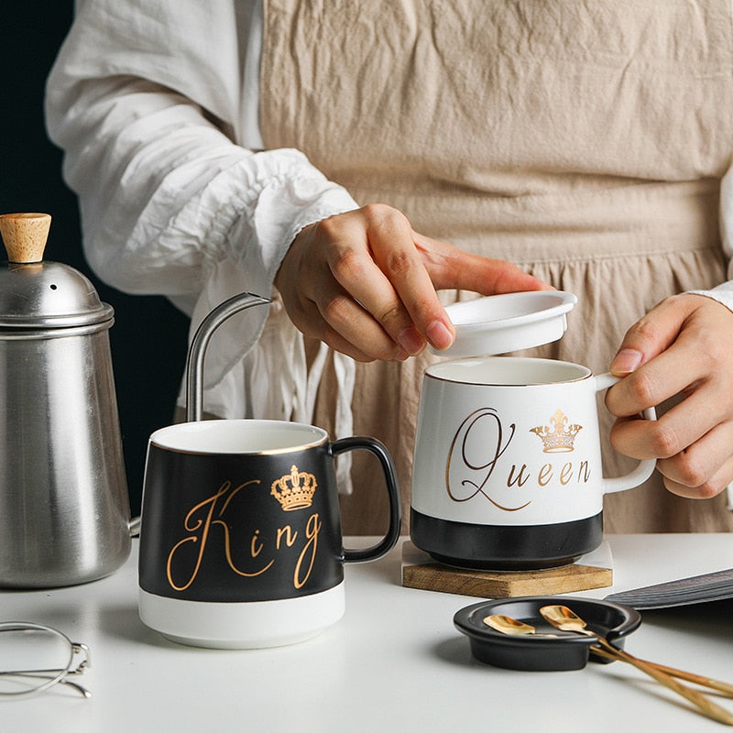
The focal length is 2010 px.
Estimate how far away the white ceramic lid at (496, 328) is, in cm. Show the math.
Edge pixels: (433, 350), (564, 333)
True size ≈ 6.5 cm
Size in pixels = sqrt((564 - 433)^2 + (350 - 333)^2) = 132 px
Depth = focal length * true size / size in pixels = 2010 * 6.5 / 132 = 99.0 cm
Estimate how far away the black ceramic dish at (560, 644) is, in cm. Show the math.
Edge pixels: (453, 622), (641, 622)
True size ≈ 8.5 cm
Size in pixels = 641 - 453 = 188 px
Depth = focal length * true size / size in pixels = 2010 * 8.5 / 188 = 90.9 cm
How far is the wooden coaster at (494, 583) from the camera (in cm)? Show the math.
Edge pixels: (400, 569), (614, 569)
True size ≈ 10.7 cm
Size in pixels = 614 - 400 = 214 px
Depth = focal length * true size / size in pixels = 2010 * 10.7 / 214 = 100.5 cm
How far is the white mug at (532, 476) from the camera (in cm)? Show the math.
Edge pixels: (413, 462), (655, 462)
True size ≈ 12.0 cm
Size in pixels = 655 - 413 = 242 px
Depth = focal length * true size / size in pixels = 2010 * 12.0 / 242 = 99.7 cm
